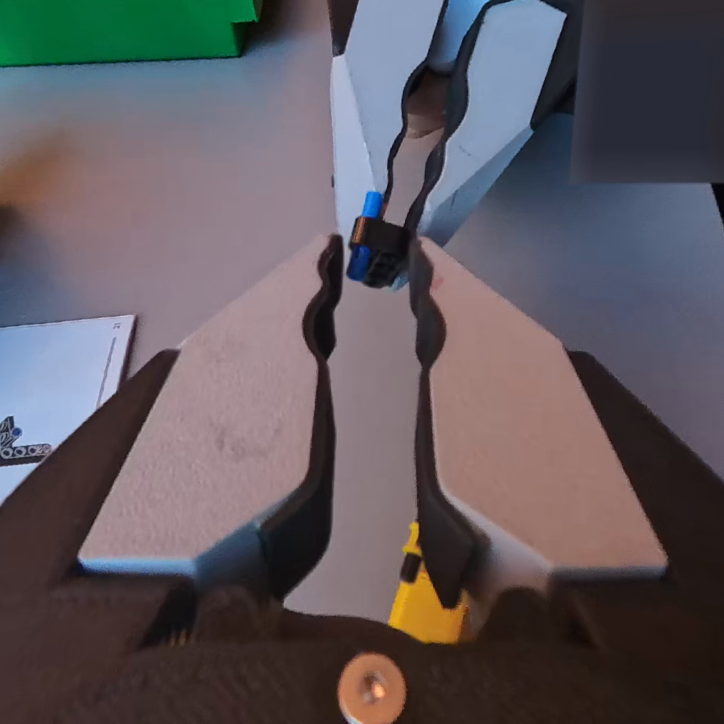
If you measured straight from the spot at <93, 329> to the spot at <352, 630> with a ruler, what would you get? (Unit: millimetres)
Approx. 161 millimetres
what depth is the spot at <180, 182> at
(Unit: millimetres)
Approx. 297 millimetres
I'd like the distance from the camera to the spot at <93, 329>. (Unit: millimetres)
Approx. 249 millimetres
